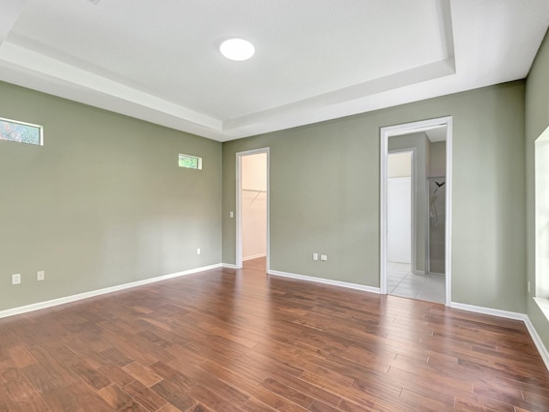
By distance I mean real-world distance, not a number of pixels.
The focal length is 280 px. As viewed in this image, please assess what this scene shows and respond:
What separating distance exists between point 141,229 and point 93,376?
2775mm

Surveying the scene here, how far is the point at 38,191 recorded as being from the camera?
11.0 ft

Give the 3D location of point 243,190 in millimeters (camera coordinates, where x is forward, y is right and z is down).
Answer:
(6711, -775, -386)

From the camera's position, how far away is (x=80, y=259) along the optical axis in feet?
12.3

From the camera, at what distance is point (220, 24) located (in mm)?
2427

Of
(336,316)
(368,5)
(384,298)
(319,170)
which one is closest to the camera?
(368,5)

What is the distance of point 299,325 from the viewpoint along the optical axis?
2966 millimetres

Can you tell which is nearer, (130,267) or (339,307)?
(339,307)

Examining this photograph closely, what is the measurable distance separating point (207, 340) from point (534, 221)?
3367 mm

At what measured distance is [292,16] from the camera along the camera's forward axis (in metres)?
2.34

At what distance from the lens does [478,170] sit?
340 cm

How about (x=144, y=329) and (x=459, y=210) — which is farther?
(x=459, y=210)

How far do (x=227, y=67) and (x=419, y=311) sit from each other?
3694mm

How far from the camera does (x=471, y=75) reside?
10.0 ft

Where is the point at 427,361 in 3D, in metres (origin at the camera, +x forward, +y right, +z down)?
(2.30, 1.25, 1.27)

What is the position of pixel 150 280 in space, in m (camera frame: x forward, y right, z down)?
(4.60, -2.10, 1.26)

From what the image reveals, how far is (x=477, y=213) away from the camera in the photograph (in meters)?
3.41

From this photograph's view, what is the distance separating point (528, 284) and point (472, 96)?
7.37 ft

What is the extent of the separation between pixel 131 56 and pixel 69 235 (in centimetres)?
245

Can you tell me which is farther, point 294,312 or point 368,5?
point 294,312

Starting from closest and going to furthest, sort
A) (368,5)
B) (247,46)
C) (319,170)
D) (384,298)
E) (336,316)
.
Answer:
1. (368,5)
2. (247,46)
3. (336,316)
4. (384,298)
5. (319,170)

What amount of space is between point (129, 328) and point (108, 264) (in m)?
1.61

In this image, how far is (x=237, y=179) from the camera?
5776 millimetres
